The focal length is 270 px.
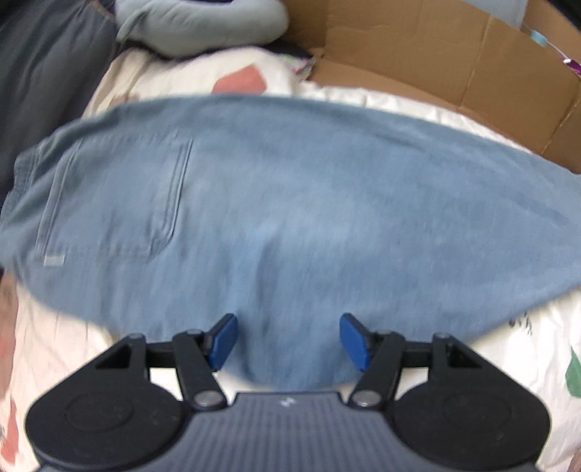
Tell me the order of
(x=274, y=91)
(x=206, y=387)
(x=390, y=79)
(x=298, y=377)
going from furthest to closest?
1. (x=390, y=79)
2. (x=274, y=91)
3. (x=298, y=377)
4. (x=206, y=387)

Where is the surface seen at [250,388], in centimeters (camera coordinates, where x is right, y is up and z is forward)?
(-2.4, -8.6, 15.7)

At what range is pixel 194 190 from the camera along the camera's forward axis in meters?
0.210

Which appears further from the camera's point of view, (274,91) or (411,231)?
(274,91)

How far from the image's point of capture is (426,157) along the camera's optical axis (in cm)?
22.6

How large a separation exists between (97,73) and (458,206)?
58.4 cm

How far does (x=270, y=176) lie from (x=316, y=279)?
0.096 metres

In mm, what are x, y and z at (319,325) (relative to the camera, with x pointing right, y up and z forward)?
(21, -46, 170)

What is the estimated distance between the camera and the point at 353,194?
21.0cm

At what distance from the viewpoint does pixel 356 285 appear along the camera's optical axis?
18.1cm

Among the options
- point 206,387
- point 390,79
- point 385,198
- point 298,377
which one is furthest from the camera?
point 390,79

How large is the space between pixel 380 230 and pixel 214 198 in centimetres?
13.3

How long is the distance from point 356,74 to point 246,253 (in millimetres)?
490

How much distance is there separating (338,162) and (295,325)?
0.471ft

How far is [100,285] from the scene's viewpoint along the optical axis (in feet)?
0.569

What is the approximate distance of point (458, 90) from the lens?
38.6cm

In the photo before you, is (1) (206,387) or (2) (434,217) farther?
(2) (434,217)

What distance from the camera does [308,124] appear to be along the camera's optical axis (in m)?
0.237

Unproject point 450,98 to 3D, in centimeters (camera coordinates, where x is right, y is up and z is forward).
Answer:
(34.2, 33.0, 41.0)

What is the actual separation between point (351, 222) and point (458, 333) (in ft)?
0.389

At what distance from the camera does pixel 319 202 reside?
20.6 cm

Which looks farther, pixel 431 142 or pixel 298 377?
pixel 431 142

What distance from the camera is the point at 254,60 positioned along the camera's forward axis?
34.1 cm
